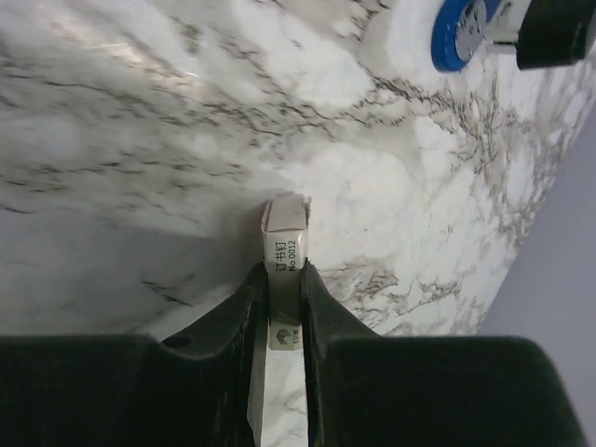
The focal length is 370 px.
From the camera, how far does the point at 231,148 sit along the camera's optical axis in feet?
0.42

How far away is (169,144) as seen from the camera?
112 millimetres

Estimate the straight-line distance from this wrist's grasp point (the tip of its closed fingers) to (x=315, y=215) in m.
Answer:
0.04

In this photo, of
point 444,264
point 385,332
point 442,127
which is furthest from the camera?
point 444,264

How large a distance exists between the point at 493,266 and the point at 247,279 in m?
0.38

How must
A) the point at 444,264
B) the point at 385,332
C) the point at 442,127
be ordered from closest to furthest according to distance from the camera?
the point at 442,127
the point at 385,332
the point at 444,264

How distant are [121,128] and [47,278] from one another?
48 mm

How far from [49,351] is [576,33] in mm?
196

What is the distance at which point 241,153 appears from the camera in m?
0.13

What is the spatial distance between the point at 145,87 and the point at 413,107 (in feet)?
0.46

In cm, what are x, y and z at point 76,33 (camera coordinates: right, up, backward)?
(-5.4, 4.6, -8.7)

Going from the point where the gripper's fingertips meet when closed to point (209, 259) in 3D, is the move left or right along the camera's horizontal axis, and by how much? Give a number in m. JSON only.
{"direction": "left", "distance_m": 0.029}

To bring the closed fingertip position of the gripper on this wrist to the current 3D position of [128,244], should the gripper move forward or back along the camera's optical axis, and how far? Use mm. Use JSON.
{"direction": "back", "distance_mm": 33}

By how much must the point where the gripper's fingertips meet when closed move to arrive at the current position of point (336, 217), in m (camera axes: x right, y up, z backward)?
(0.024, 0.024, -0.034)

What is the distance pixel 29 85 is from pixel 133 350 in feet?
0.27

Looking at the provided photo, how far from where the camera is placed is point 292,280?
0.438ft

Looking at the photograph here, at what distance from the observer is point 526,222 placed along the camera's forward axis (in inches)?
17.53

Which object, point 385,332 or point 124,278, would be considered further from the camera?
point 385,332

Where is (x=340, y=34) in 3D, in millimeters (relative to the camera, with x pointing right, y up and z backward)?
(15, 74, -141)

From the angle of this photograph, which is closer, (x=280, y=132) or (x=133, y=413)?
(x=133, y=413)

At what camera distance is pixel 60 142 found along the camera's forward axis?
0.09 m

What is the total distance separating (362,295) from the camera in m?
0.23

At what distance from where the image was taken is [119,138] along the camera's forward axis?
10.2 cm

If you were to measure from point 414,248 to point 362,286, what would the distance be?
0.06 m

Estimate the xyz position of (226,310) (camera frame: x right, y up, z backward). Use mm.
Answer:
(-20, -23, -97)

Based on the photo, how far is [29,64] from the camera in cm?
8.3
